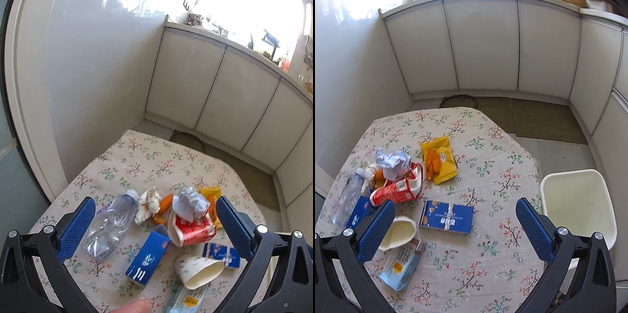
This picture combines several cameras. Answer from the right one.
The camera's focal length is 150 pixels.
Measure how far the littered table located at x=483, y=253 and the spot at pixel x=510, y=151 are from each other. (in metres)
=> approximately 0.254 m
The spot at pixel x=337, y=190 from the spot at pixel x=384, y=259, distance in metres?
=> approximately 0.288 m
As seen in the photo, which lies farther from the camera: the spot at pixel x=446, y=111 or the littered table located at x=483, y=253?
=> the spot at pixel x=446, y=111
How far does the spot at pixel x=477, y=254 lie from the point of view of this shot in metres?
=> approximately 0.230 m
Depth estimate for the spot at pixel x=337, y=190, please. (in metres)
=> approximately 0.318 m
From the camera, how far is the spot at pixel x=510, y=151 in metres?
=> approximately 0.381 m
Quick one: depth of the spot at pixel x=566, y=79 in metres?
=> approximately 0.744 m
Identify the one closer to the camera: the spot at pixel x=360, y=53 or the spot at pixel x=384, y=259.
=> the spot at pixel x=384, y=259
